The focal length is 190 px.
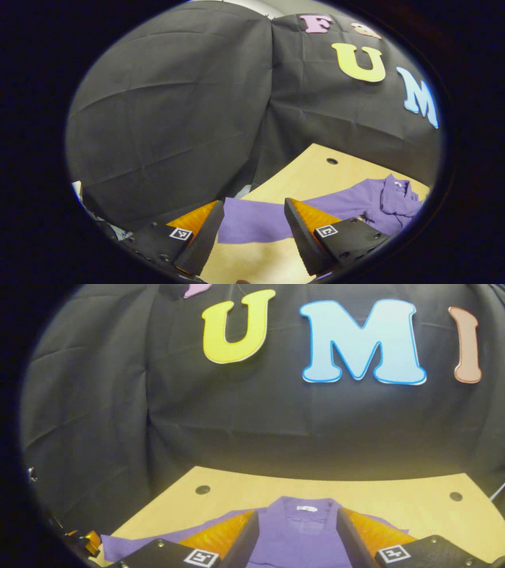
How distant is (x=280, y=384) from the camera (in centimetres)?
51.6

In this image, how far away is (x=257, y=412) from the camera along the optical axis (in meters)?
0.57

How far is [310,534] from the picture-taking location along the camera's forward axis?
0.31 metres

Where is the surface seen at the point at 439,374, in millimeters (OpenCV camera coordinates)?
(495, -171, 284)

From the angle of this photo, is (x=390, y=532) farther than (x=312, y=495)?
No

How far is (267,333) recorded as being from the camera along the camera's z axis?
1.619ft

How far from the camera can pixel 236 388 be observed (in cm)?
58.1

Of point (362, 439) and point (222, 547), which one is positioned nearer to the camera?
point (222, 547)

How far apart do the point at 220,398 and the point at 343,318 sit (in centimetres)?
47.9

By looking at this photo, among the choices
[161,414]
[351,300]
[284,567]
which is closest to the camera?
[284,567]

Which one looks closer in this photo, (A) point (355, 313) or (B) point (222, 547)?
(B) point (222, 547)

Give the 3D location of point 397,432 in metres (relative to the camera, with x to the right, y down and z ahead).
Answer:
(0.397, 0.019, 0.396)

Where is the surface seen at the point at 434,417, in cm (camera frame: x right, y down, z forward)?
(50.2, -3.1, 32.9)

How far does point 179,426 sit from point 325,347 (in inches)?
25.72

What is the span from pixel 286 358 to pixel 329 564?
56.8 cm

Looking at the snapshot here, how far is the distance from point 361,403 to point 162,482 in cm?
112.9

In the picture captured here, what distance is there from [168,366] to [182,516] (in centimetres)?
64.2

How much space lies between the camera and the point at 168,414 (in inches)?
30.26

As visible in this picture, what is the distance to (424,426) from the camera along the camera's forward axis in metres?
0.35

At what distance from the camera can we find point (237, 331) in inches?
20.64

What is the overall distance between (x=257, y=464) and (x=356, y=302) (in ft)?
2.23

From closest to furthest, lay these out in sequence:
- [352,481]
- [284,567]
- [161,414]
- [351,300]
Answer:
[284,567]
[351,300]
[352,481]
[161,414]

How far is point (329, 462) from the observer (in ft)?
1.69
